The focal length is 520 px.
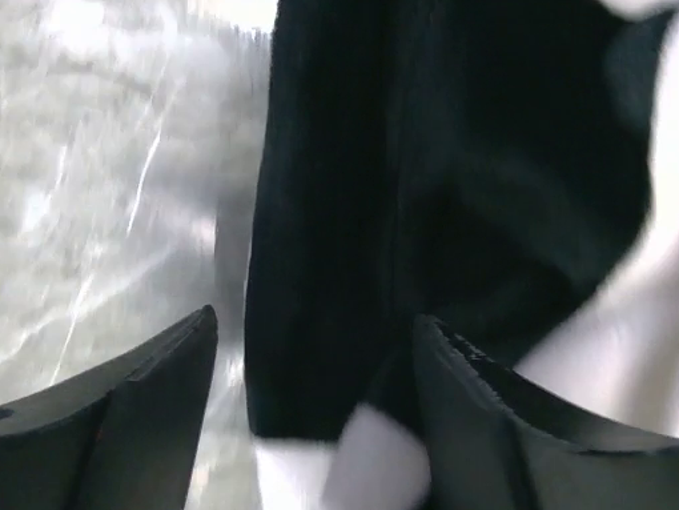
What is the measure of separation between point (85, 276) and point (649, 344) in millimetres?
170

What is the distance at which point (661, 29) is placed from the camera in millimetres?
133

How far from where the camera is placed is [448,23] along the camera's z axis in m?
0.13

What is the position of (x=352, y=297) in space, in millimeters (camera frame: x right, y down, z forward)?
(4, 12, 152)

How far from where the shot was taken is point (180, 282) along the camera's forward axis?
157mm

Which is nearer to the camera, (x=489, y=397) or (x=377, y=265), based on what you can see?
(x=489, y=397)

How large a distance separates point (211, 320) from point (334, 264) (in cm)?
3.8

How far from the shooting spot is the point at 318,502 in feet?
0.53

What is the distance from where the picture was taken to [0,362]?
0.17 meters

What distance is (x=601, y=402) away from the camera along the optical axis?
6.12 inches

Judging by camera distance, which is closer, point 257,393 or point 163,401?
point 163,401

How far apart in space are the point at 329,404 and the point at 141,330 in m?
0.06

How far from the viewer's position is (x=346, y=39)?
0.436 feet

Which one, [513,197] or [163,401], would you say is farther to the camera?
[513,197]

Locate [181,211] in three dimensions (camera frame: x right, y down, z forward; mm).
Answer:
(-45, -13, 149)

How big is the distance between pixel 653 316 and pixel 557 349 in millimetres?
29

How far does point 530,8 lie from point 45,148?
13.5 centimetres

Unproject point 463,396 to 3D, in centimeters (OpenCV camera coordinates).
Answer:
(2.3, 2.6, 9.5)

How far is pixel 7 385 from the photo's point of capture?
0.17 meters

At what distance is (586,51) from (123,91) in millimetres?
122

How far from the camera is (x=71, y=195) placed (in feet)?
0.48
